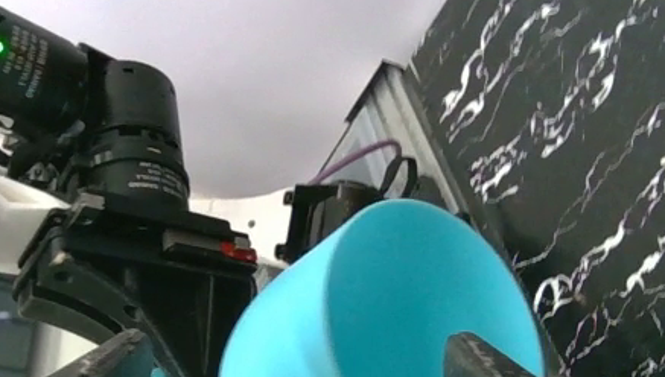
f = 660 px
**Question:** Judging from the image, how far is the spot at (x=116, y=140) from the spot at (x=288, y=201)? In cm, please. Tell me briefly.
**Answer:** Around 21.3 centimeters, point to point.

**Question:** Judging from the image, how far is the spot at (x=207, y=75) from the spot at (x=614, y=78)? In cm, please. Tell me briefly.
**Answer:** Around 45.6 centimeters, point to point.

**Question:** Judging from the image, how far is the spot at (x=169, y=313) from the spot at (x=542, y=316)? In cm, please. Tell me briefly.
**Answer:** Around 28.5 centimeters, point to point.

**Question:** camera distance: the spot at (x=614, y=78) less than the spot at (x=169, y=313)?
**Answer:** No.

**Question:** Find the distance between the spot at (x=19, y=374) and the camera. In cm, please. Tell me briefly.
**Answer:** Around 241.3 centimeters.

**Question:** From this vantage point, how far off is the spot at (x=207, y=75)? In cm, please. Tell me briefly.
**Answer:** About 77.5 centimeters from the camera.

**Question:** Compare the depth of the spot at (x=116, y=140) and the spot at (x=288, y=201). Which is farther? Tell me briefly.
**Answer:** the spot at (x=288, y=201)

